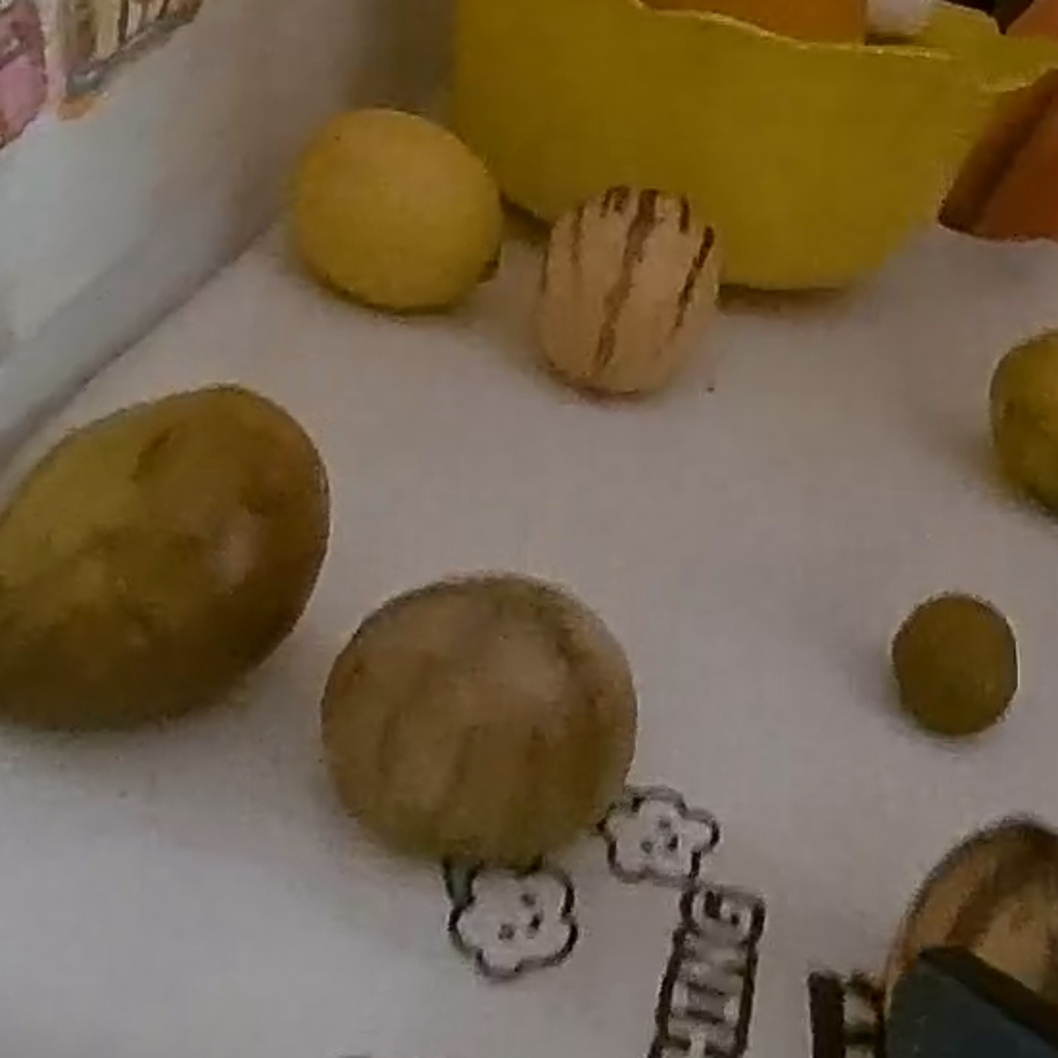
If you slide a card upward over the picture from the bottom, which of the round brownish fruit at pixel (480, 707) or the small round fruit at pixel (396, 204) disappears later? the small round fruit
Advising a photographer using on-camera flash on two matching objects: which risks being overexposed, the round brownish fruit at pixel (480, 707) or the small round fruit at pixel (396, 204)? the round brownish fruit
